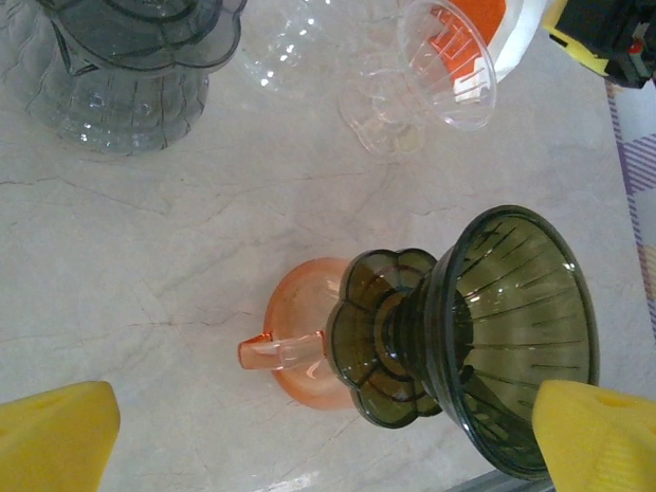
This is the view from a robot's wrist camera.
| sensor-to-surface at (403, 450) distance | 32.4 cm. |
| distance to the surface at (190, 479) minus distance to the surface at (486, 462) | -13.5 cm. |
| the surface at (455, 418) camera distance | 14.2 cm. |
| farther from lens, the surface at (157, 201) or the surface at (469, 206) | The surface at (469, 206). |
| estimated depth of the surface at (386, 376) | 21.2 cm. |
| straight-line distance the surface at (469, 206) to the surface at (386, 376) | 26.2 cm. |
